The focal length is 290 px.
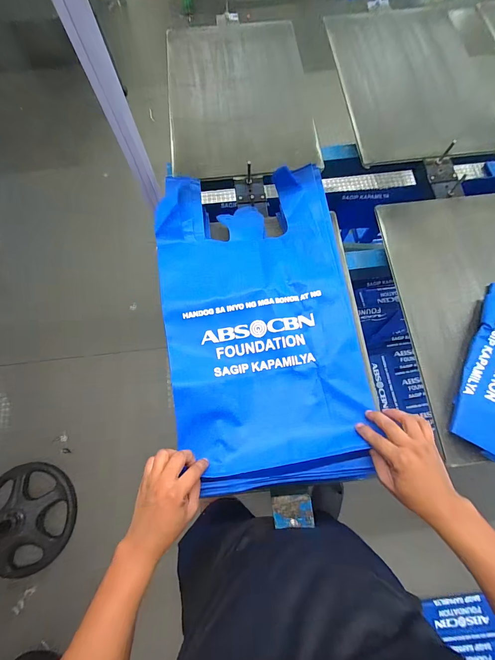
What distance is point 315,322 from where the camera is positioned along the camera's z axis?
526 mm

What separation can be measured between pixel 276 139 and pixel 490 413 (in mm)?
792

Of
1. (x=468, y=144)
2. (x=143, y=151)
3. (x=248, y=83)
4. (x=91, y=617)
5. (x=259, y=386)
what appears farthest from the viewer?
(x=248, y=83)

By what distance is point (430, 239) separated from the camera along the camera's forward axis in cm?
68.0

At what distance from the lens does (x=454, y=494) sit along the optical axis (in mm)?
386

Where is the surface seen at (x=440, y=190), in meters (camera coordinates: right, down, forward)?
(0.499, -0.359, 0.755)

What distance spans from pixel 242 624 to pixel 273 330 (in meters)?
0.376

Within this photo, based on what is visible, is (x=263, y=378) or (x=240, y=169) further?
(x=240, y=169)

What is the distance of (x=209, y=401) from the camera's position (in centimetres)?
49.0

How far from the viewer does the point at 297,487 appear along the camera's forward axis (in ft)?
1.844

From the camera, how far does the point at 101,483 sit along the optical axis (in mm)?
1383

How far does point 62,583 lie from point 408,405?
5.409 ft

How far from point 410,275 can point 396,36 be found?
0.819 meters

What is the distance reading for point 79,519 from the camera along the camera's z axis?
1299mm

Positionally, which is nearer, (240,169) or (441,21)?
(240,169)

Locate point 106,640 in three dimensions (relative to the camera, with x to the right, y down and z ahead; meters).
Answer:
(-0.156, 0.346, 0.326)

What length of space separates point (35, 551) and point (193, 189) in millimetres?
1551

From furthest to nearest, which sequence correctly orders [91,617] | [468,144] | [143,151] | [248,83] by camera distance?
[248,83], [468,144], [143,151], [91,617]

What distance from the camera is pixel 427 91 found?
82.0 cm

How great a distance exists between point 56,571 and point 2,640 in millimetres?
246

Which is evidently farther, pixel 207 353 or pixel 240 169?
pixel 240 169

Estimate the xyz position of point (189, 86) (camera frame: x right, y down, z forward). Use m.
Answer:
(-0.165, -0.698, 0.840)

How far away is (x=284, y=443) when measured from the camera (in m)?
0.484
